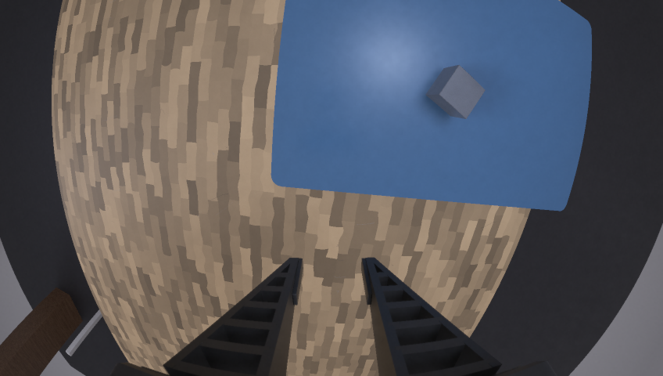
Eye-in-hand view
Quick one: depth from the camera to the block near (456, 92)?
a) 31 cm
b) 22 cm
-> b) 22 cm
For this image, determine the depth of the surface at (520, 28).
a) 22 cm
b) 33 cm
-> a) 22 cm
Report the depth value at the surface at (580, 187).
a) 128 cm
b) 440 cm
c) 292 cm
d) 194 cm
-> a) 128 cm
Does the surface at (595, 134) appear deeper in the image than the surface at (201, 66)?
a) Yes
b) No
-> a) Yes
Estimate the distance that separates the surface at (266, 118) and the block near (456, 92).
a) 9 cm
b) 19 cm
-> b) 19 cm
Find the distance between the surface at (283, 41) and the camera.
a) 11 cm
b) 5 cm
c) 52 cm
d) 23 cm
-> d) 23 cm
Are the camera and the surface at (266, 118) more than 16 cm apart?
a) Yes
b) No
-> a) Yes
